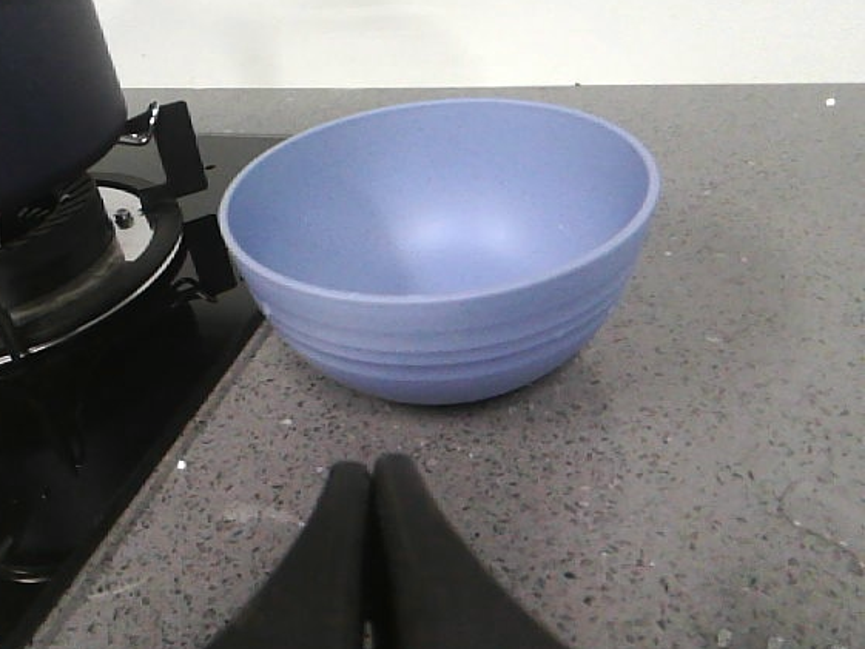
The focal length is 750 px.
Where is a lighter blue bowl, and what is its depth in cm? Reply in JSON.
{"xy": [438, 248], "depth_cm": 33.0}
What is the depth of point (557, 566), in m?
0.21
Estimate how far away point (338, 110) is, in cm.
52.9
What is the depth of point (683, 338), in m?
0.29
